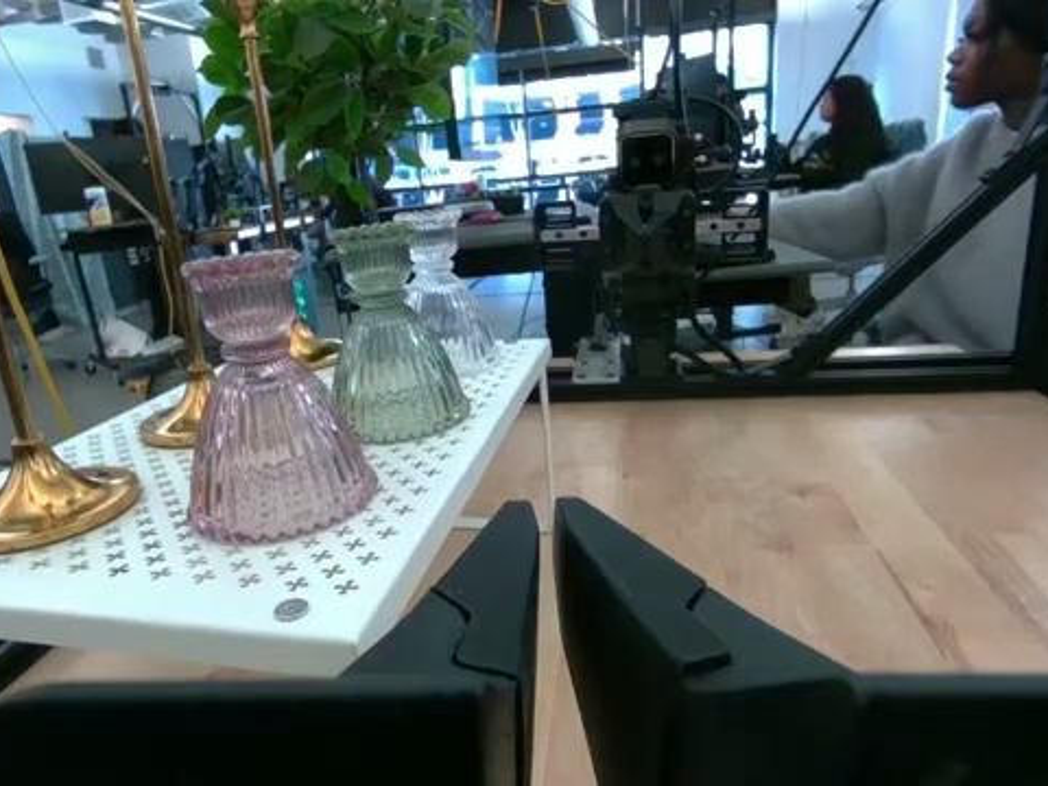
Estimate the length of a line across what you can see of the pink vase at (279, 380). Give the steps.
Real span ≈ 9.3 cm
Edge pixels: (275, 251), (285, 535)
Apparent span = √((285 - 275)² + (535 - 251)²) = 284 px
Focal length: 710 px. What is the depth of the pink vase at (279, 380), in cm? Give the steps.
Distance from the camera = focal length × real span / apparent span = 710 × 9.3 / 284 = 23.3 cm
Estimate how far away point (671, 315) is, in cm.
74.2
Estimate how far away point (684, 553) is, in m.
0.456
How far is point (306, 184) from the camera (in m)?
0.599
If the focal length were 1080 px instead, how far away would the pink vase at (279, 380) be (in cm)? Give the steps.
Distance from the camera = focal length × real span / apparent span = 1080 × 9.3 / 284 = 35.4 cm
